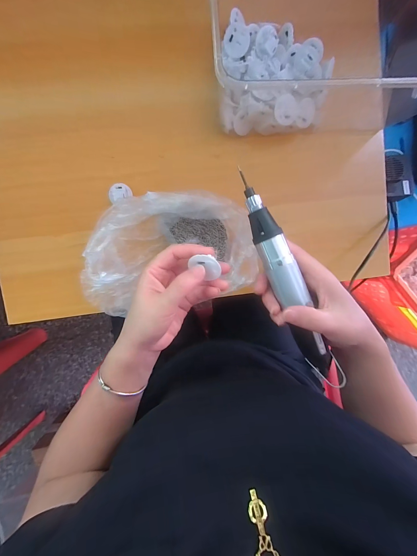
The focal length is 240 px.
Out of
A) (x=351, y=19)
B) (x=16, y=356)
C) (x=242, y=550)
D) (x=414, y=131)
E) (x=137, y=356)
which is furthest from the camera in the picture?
(x=16, y=356)

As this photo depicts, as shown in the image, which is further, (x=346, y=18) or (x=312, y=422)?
(x=346, y=18)

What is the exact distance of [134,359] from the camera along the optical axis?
246 millimetres

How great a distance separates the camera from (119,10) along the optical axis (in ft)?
1.117

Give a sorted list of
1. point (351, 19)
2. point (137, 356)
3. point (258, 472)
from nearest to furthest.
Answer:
point (258, 472), point (137, 356), point (351, 19)

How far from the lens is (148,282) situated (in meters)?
0.240

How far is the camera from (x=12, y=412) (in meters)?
0.923

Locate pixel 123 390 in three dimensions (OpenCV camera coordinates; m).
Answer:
(-0.092, 0.121, 0.257)

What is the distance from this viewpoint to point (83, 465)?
0.263 metres

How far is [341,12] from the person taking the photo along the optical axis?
1.227ft

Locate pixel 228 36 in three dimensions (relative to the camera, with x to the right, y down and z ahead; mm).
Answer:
(27, -322, 318)

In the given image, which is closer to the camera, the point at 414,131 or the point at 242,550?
the point at 242,550

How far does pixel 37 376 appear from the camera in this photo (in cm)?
89.6

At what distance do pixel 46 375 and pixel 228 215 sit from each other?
38.14 inches

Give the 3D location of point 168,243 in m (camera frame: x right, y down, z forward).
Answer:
(-0.058, -0.050, 0.344)

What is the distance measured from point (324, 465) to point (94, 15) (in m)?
0.596

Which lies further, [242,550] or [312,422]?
[312,422]

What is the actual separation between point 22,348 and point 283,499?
0.851 metres

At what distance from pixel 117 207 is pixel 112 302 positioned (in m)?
0.127

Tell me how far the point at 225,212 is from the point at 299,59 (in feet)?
0.788

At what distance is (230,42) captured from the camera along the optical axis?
32.2cm

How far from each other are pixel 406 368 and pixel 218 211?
1.342m

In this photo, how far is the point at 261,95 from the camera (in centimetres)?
32.4
